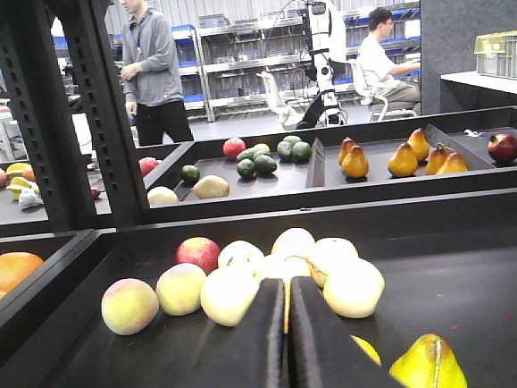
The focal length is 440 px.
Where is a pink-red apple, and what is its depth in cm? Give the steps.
Position in the image: (235, 146)
Edge pixels: (225, 155), (241, 139)
Size in pixels = sqrt((241 - 225)^2 + (155 - 139)^2) = 23 px
Physical size: about 7.9 cm
Depth = focal length * physical size / size in pixels = 440 * 7.9 / 23 = 151.1 cm
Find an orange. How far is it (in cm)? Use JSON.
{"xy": [16, 264], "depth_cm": 73.7}
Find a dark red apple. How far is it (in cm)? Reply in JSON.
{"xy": [504, 147], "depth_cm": 114.2}
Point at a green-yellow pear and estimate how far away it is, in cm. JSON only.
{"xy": [427, 368], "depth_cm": 40.9}
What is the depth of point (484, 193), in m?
0.814
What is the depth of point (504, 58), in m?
2.312
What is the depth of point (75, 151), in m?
0.899
